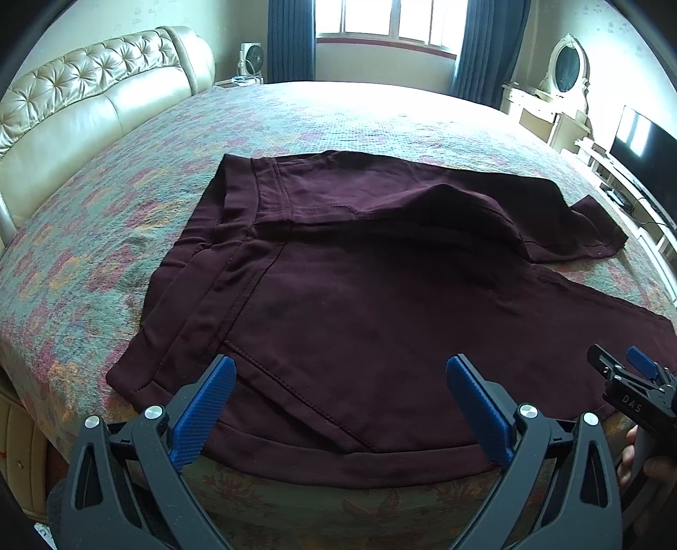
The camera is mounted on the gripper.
### Depth order question: does pixel 223,118 come after pixel 346,311 going away from the camera? True or false?
True.

### How much is the distance from pixel 223,118 to pixel 311,379? (Unit: meters) Round it.
0.75 meters.

### What margin of depth does pixel 412,248 have over pixel 178,278? (Unit: meters) Round it.
0.04 meters.

### Need to know if pixel 489,326 is further from the camera than pixel 311,379. True or false?
True.

### What depth would a depth sensor at the camera report for pixel 445,92? (Unit: meters) Round it.
2.10 meters.

### Quick check: how far is pixel 346,311 from pixel 445,92? (Unit: meters) Round it.
3.10 meters.

